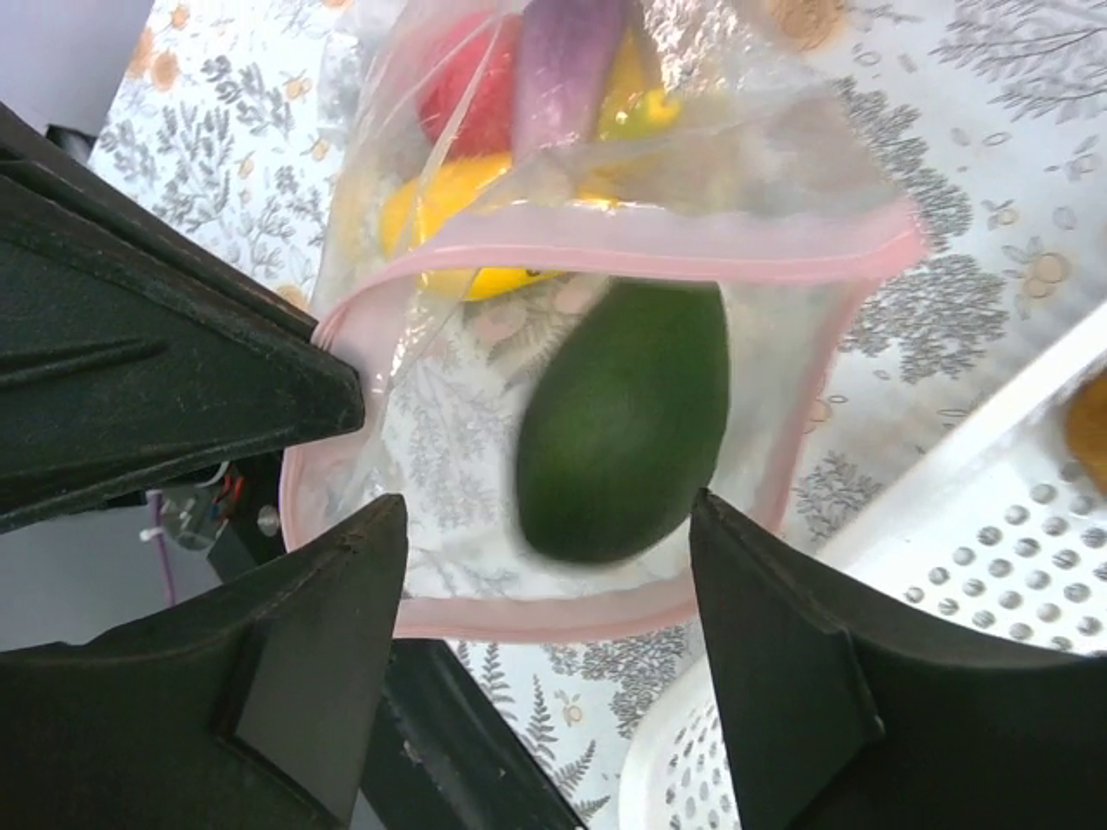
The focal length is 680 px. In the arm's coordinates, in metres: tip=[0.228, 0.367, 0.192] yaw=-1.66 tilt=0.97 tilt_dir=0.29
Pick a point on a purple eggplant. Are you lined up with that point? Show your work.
Purple eggplant: pixel (571, 38)
Where the gripper would land if lowered vertically: (741, 466)
Gap right in the picture ~ -0.053 m
Gap up in the picture ~ 0.174 m
Picture right, in the arm's axes = (cos(yaw), sin(yaw)) = (cos(-1.66), sin(-1.66)) = (-0.089, -0.996)
Picture up, in the arm's axes = (-sin(yaw), cos(yaw)) = (0.996, -0.089)
Move = gap right * picture right + gap up * picture up = -0.053 * (-0.089, -0.996) + 0.174 * (0.996, -0.089) = (0.178, 0.037) m
Goal = tip + move = (0.228, 0.367) + (0.178, 0.037) = (0.406, 0.404) m
Length of the move = sqrt(0.178**2 + 0.037**2) = 0.182 m
Lined up (within 0.02 m)? 0.182 >= 0.02, so no
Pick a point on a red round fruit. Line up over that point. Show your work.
Red round fruit: pixel (486, 125)
Where the gripper would land if lowered vertically: (741, 466)
Gap right in the picture ~ -0.095 m
Gap up in the picture ~ 0.148 m
Picture right, in the arm's axes = (cos(yaw), sin(yaw)) = (cos(-1.66), sin(-1.66)) = (-0.089, -0.996)
Picture up, in the arm's axes = (-sin(yaw), cos(yaw)) = (0.996, -0.089)
Move = gap right * picture right + gap up * picture up = -0.095 * (-0.089, -0.996) + 0.148 * (0.996, -0.089) = (0.156, 0.081) m
Goal = tip + move = (0.228, 0.367) + (0.156, 0.081) = (0.384, 0.448) m
Length of the move = sqrt(0.156**2 + 0.081**2) = 0.176 m
Lined up before moving (within 0.02 m)? 0.176 >= 0.02, so no
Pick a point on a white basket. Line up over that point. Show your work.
White basket: pixel (986, 536)
Where the gripper would land if lowered vertically: (741, 466)
Gap right in the picture ~ 0.093 m
Gap up in the picture ~ -0.024 m
Picture right, in the arm's axes = (cos(yaw), sin(yaw)) = (cos(-1.66), sin(-1.66)) = (-0.089, -0.996)
Picture up, in the arm's axes = (-sin(yaw), cos(yaw)) = (0.996, -0.089)
Move = gap right * picture right + gap up * picture up = 0.093 * (-0.089, -0.996) + (-0.024) * (0.996, -0.089) = (-0.032, -0.090) m
Goal = tip + move = (0.228, 0.367) + (-0.032, -0.090) = (0.196, 0.277) m
Length of the move = sqrt((-0.032)**2 + (-0.090)**2) = 0.096 m
Lined up before moving (within 0.02 m)? 0.096 >= 0.02, so no
